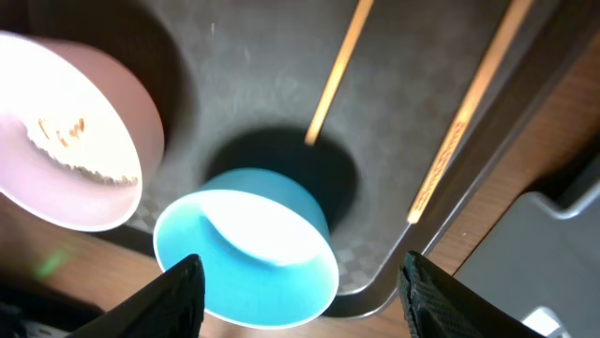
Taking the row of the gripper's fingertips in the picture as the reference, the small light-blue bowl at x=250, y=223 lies above it.
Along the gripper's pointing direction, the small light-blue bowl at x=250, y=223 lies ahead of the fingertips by 0.12 meters.
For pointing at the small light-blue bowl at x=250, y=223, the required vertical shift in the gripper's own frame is down.
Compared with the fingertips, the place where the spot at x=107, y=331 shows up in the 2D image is lower.
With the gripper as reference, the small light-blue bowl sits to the left.
